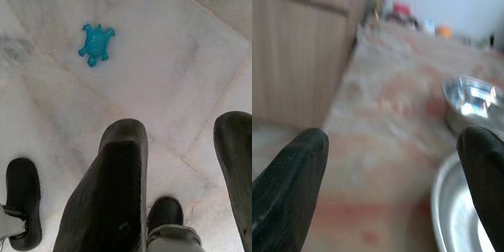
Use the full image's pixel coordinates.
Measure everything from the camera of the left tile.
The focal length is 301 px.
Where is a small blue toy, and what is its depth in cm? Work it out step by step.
Position in the image: (97, 42)
Endpoints: (89, 65), (100, 24)
Size in the image = √((100 - 89)² + (65 - 24)²) = 42 px
Actual size ≈ 9.2 cm
Distance from the camera = focal length · actual size / size in the image = 301 · 9.2 / 42 = 65.9 cm
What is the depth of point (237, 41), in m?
0.64
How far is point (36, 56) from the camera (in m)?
0.67
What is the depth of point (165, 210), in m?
0.61
